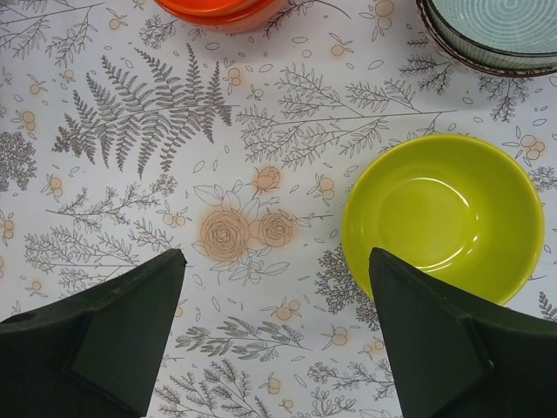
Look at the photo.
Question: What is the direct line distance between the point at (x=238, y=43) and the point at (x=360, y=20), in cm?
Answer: 9.0 cm

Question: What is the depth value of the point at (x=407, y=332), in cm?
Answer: 10.6 cm

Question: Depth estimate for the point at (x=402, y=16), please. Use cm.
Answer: 23.8 cm

